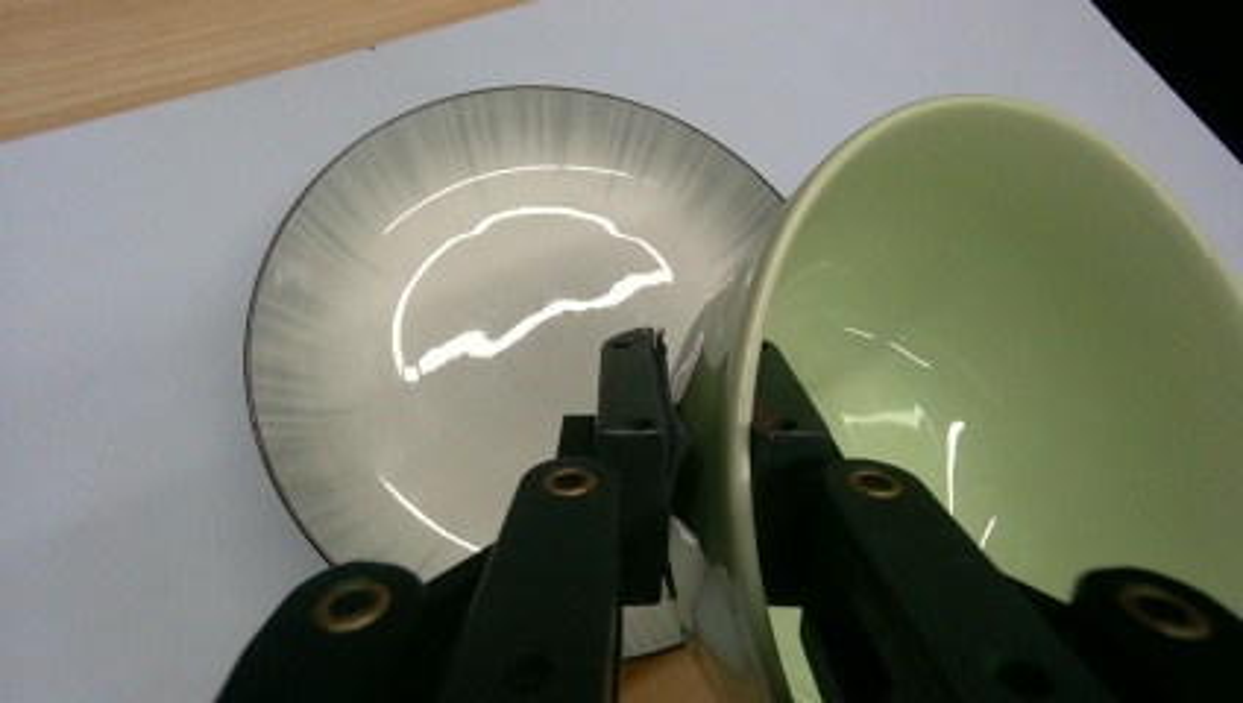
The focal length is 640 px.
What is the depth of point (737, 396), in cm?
7.7
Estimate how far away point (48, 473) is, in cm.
16.9
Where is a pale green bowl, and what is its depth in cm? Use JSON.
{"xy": [986, 288], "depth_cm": 12.7}
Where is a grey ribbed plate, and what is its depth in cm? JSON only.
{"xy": [532, 221], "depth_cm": 22.5}
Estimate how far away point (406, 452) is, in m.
0.187
